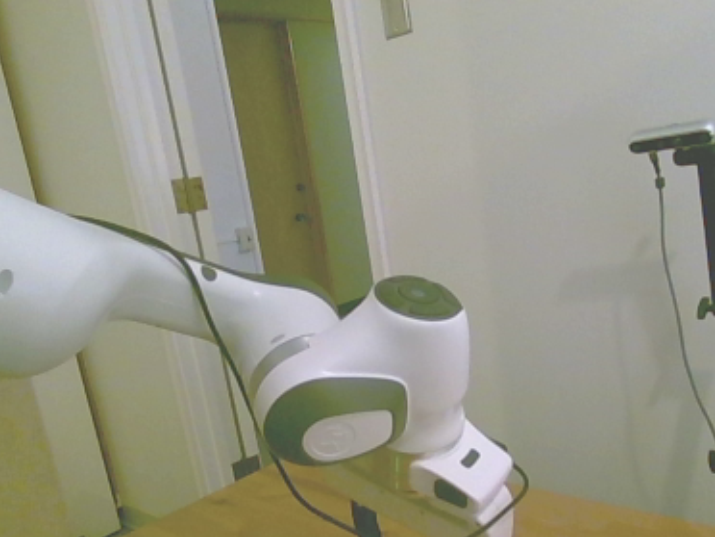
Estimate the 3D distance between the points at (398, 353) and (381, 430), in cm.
6.1
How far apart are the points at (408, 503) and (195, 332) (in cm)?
24.6
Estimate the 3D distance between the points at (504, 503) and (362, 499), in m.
0.15
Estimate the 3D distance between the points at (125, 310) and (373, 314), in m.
0.18
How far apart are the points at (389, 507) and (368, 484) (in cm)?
3.0
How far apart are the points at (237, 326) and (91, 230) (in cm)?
16.0
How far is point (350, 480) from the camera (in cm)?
73.1
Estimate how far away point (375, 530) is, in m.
0.77
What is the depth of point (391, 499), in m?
0.71
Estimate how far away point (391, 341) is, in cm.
56.1
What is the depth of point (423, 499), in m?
0.69
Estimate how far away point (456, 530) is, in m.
0.68
